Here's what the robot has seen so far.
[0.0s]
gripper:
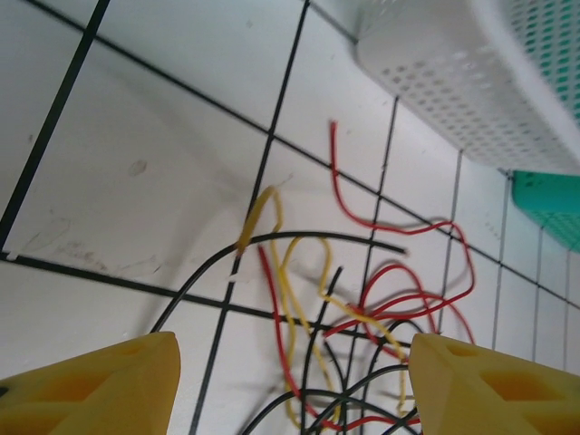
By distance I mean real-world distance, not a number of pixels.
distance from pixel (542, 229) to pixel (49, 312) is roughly 0.507 m
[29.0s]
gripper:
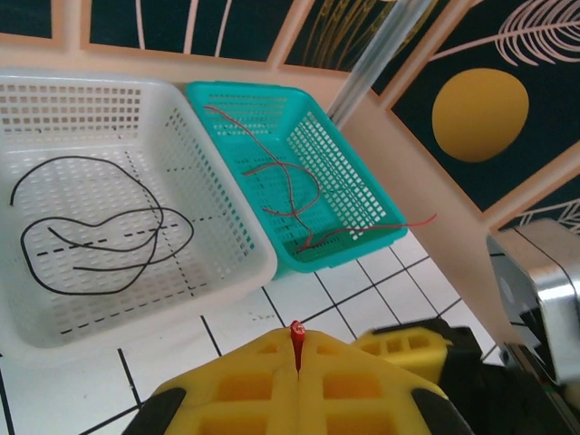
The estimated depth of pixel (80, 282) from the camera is 0.401 m.
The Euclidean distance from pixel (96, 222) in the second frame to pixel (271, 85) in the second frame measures 0.379 m.
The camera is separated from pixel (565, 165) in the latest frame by 0.602 m.
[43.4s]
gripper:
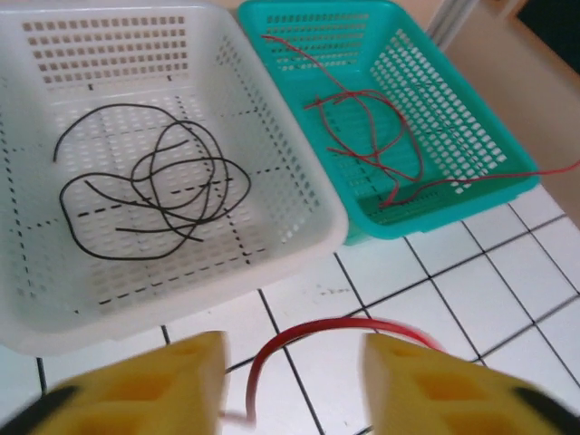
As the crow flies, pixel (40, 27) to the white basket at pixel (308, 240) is 0.349 m.
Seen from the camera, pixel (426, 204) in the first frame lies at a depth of 0.299 m.
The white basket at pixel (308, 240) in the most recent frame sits 0.321 m from the camera.
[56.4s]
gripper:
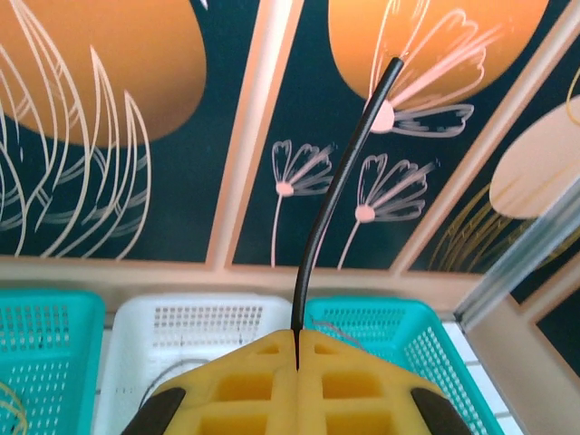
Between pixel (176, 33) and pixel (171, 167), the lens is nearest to pixel (176, 33).
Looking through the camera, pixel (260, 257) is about 0.599 m away.
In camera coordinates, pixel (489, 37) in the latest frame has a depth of 0.421 m.
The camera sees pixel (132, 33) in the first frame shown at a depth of 0.167 m.
